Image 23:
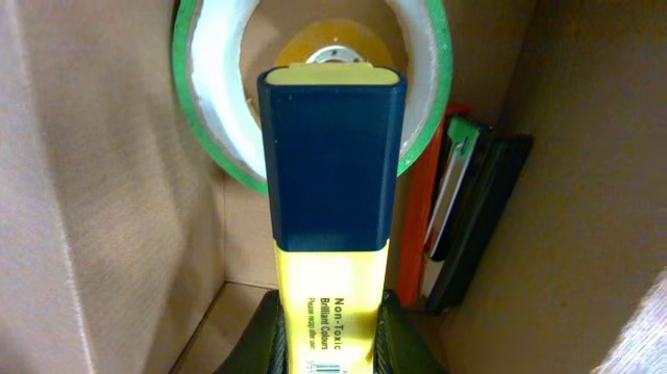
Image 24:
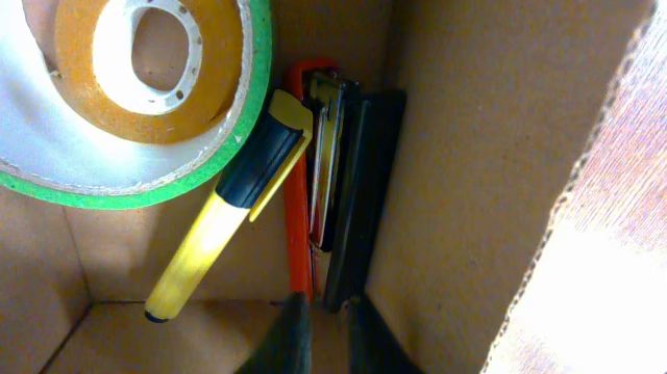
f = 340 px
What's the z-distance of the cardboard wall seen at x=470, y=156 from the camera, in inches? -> I'd estimate 2.7 inches.
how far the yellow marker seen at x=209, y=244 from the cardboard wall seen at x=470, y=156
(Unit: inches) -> It comes to 3.7 inches.
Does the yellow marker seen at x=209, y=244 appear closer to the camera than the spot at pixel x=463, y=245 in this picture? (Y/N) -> N
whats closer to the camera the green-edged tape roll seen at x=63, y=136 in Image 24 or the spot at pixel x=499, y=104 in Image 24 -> The spot at pixel x=499, y=104 in Image 24 is nearer.
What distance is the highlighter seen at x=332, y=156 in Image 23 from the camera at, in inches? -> Roughly 2.4 inches from the viewpoint.
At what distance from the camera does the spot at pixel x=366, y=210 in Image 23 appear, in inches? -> I'd estimate 2.6 inches.
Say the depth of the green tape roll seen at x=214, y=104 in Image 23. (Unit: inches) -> About 4.9 inches from the camera.
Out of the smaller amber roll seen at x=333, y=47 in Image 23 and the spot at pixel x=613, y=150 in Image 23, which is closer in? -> The spot at pixel x=613, y=150 in Image 23 is in front.
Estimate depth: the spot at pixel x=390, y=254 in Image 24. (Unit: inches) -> The depth is 4.4 inches.
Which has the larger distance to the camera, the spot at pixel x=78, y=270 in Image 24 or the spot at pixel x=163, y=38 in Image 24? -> Probably the spot at pixel x=78, y=270 in Image 24.
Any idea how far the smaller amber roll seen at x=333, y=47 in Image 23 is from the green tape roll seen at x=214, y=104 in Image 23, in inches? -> Roughly 2.2 inches.
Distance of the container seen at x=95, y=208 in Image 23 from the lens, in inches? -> The depth is 3.6 inches.
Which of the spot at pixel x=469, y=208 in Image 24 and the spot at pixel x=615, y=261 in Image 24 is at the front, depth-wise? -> It's the spot at pixel x=469, y=208 in Image 24.
